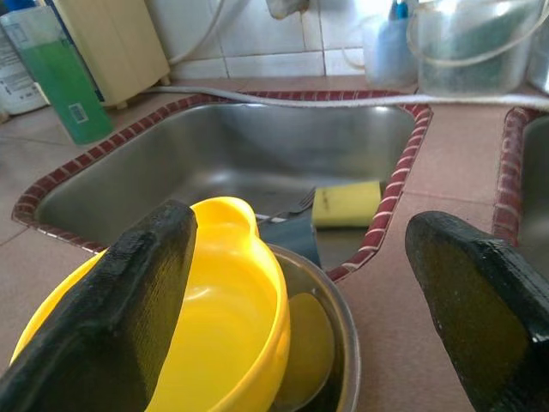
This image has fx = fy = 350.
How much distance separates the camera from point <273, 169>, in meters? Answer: 0.566 metres
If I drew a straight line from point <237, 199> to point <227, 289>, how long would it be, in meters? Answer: 0.047 metres
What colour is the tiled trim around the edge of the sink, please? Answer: Dark red
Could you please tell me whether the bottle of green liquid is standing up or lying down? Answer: Standing upright
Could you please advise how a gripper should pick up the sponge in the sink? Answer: Grip it gently by its opposite sides, as it is likely soft and may squash.
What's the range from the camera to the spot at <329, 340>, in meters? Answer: 0.153 metres
